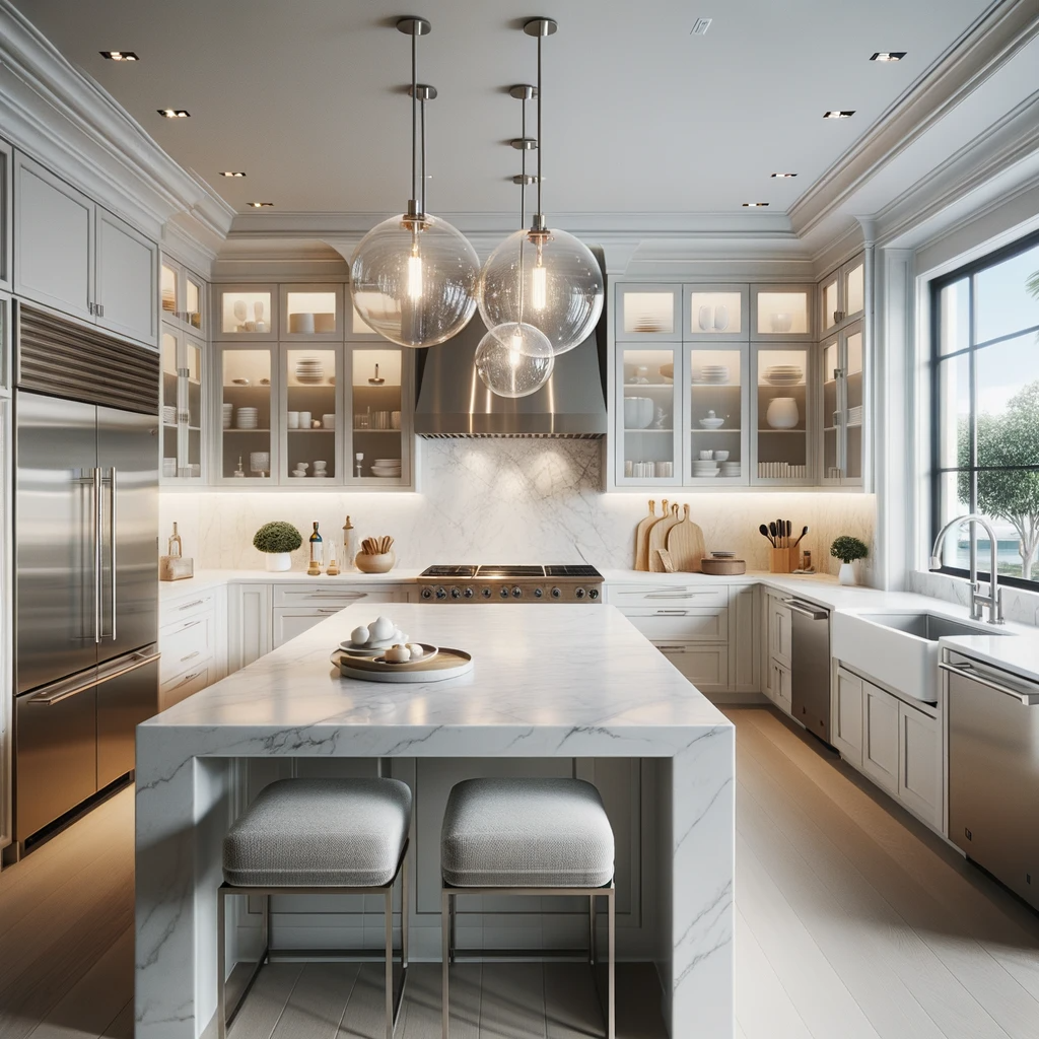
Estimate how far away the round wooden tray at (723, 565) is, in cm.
539.1
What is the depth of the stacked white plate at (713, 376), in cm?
543.4
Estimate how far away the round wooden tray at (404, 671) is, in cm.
233.2
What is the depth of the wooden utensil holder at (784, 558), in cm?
561.3
